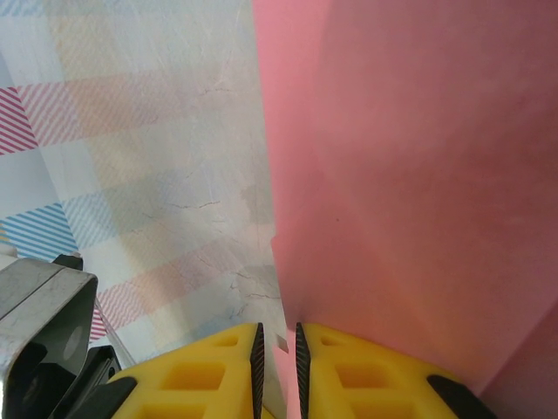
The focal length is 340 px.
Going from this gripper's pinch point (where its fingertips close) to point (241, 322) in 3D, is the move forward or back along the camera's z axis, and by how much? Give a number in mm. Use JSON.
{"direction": "forward", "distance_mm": 37}

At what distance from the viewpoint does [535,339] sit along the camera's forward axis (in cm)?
5.0

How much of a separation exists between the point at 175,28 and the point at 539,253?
9.9 centimetres

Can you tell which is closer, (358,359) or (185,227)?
(358,359)

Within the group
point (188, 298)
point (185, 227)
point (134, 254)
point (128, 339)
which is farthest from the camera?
point (128, 339)

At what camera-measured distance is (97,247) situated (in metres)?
0.355

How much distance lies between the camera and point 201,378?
7.0 cm

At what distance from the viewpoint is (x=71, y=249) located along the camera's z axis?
538 millimetres

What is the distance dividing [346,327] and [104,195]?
0.712 ft

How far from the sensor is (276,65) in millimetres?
70

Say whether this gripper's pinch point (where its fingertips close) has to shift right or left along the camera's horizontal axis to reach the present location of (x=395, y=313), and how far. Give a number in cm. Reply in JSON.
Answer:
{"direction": "right", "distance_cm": 2.2}

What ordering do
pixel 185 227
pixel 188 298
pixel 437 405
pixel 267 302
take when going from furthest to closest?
pixel 188 298
pixel 185 227
pixel 267 302
pixel 437 405

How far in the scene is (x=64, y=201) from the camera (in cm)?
43.4

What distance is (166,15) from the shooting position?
97 millimetres

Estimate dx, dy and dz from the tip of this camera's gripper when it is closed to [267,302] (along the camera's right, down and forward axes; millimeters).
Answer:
(-4, -6, 16)

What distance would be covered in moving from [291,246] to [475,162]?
4.8 centimetres

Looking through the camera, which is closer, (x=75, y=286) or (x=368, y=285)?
(x=368, y=285)

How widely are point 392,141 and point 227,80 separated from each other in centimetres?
4.8

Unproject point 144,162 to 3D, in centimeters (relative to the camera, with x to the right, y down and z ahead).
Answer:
(-5.9, -2.2, 15.3)

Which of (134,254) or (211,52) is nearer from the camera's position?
(211,52)

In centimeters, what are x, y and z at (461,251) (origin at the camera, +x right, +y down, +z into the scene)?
(2.9, 0.6, 5.2)

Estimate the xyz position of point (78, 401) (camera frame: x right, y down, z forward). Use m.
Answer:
(-0.079, 0.077, 0.137)

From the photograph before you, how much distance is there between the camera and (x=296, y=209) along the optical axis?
0.080m

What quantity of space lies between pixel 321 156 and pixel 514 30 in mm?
36

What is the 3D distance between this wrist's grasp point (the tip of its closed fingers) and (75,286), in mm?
64

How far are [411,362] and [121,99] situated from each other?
14.7cm

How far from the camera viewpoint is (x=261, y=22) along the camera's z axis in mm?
70
